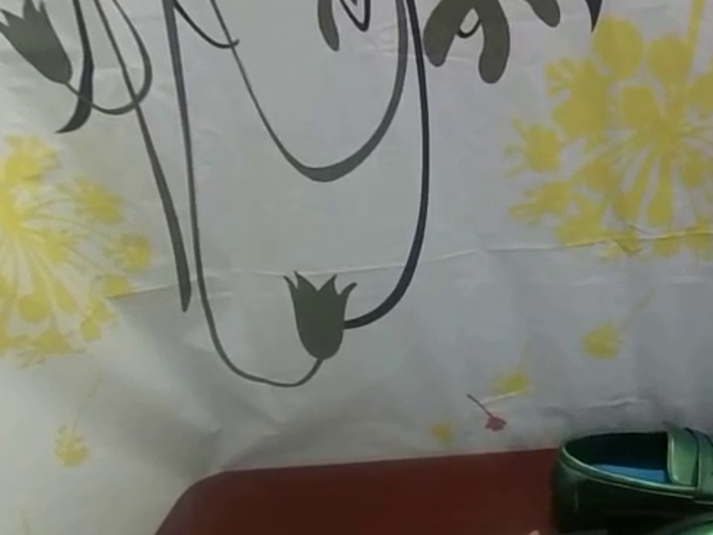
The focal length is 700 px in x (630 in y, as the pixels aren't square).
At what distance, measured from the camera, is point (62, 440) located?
2.404ft

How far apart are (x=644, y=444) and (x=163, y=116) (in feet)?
1.79

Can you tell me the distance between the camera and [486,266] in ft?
2.15

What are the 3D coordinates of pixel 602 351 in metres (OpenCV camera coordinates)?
(0.248, 0.095, 0.680)

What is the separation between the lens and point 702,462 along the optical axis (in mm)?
591

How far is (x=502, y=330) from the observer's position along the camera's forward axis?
689 millimetres

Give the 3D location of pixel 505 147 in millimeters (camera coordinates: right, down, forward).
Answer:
(127, -116, 597)

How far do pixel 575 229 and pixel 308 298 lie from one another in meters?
0.27

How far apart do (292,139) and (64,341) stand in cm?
28.0

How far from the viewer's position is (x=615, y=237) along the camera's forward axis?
2.021 ft

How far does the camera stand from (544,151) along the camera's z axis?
590 mm

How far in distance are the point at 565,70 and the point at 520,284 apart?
0.23 m

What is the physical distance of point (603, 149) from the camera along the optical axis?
0.57 meters

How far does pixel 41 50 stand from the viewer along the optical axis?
0.66m

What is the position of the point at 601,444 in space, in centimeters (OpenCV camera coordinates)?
(23.7, 19.5, 64.8)

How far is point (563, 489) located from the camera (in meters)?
0.62
